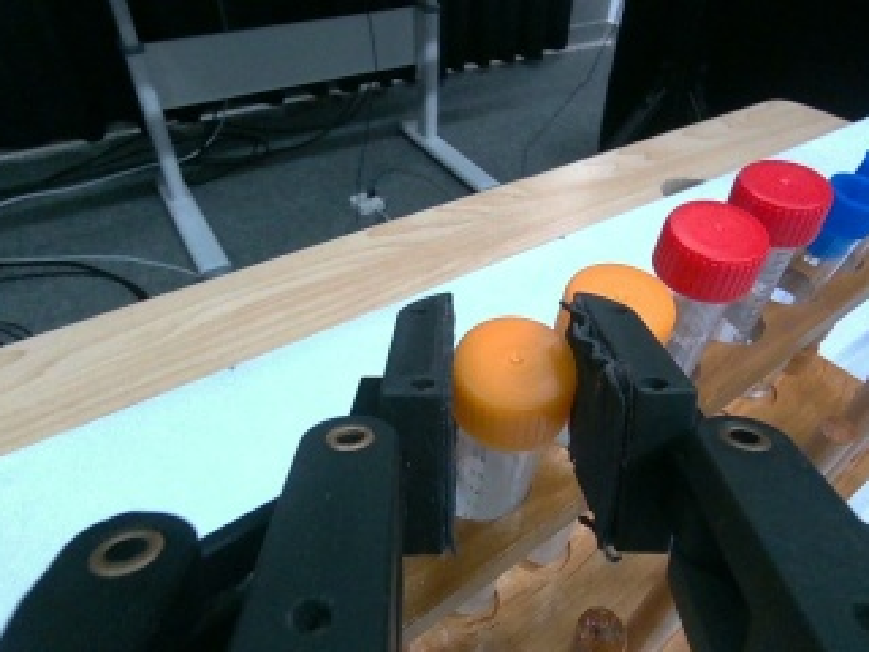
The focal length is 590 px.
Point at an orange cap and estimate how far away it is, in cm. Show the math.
Pixel: (514, 368)
Endpoints: (514, 319), (514, 449)
Size in pixels = 449 - 319 = 130 px
Actual size: about 2.1 cm
Distance = focal length * actual size / size in pixels = 590 * 2.1 / 130 = 9.5 cm
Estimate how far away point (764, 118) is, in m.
0.550
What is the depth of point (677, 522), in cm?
7.6
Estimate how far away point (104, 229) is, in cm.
142.7
